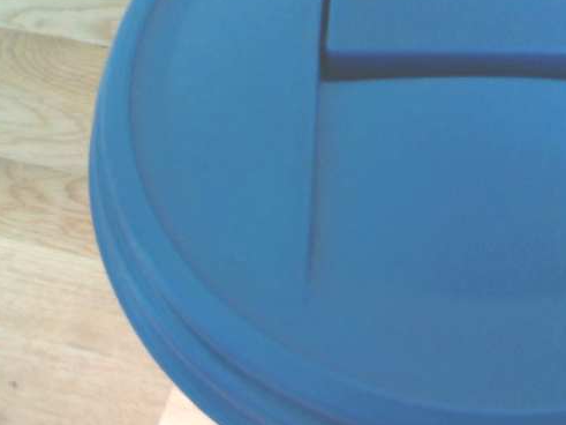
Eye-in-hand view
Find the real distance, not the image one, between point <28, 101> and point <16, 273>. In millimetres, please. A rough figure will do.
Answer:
That's roughly 126 millimeters.
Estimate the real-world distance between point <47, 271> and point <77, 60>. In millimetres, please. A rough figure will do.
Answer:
159 millimeters or so.
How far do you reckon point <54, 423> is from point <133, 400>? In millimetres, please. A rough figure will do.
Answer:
About 40 millimeters.
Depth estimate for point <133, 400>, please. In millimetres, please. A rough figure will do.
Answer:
The camera is 359 millimeters from point <133, 400>.
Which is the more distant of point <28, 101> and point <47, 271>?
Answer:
That's point <28, 101>.
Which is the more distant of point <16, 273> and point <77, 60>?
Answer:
Looks like point <77, 60>.
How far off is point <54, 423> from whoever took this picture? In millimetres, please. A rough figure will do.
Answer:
Maybe 356 millimeters.
